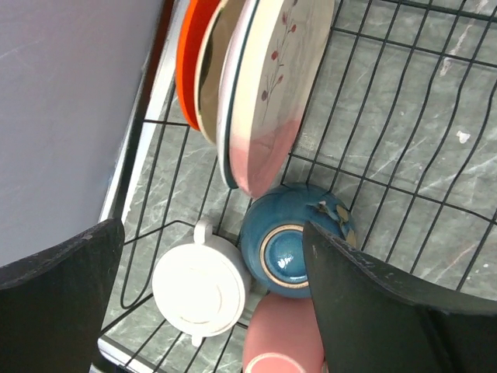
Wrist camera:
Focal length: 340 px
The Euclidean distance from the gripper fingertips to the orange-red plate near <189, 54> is 16.2 centimeters.
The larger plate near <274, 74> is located 12.1 centimeters from the end effector's fingertips.
